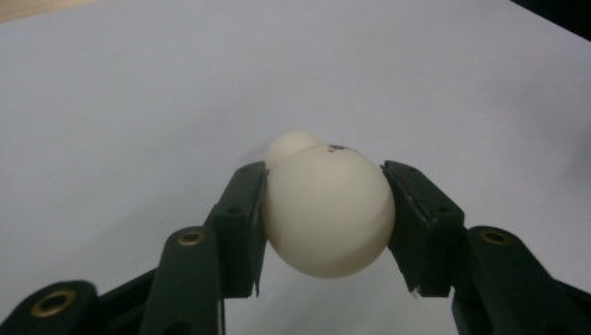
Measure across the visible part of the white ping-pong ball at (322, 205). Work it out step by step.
Actual size ≈ 3.4 cm
Edge pixels: (264, 202), (395, 209)
Size in pixels = √((395 − 264)² + (209 − 202)²) = 131 px
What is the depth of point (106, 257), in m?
0.16
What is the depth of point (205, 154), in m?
0.21
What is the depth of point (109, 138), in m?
0.20
